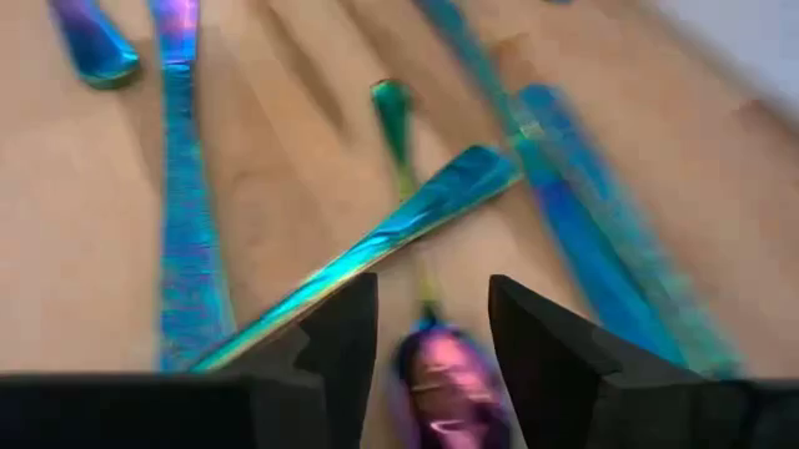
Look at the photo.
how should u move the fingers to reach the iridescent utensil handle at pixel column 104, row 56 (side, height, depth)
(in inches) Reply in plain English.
Estimate: 4.5 in left, 2.4 in up and 2.3 in forward.
